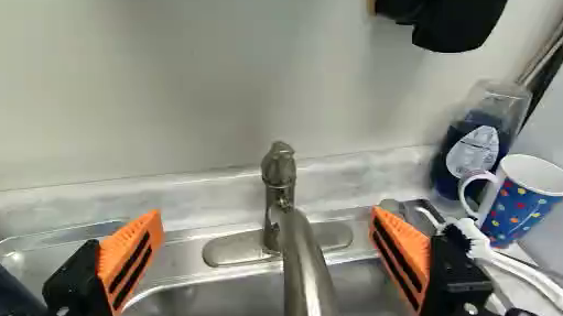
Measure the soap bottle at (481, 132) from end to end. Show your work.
True size ≈ 21.9 cm
Endpoints: (446, 198), (509, 83)
Size in the image = √((509 - 446)² + (198 - 83)²) = 131 px
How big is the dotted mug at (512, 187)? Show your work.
True size ≈ 9.6 cm
Endpoints: (498, 168), (539, 221)
Size in the image = √((539 - 498)² + (221 - 168)²) = 67 px
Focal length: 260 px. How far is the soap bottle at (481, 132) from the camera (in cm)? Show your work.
Depth = focal length · true size / size in the image = 260 · 21.9 / 131 = 43.5 cm
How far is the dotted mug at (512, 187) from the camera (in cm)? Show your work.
Depth = focal length · true size / size in the image = 260 · 9.6 / 67 = 37.3 cm
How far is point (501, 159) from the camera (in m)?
0.407
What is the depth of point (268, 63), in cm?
37.7
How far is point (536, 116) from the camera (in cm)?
41.3
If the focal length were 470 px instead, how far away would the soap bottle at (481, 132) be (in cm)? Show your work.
Depth = focal length · true size / size in the image = 470 · 21.9 / 131 = 78.6 cm
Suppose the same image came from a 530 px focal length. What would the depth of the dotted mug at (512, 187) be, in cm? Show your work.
Depth = focal length · true size / size in the image = 530 · 9.6 / 67 = 75.9 cm
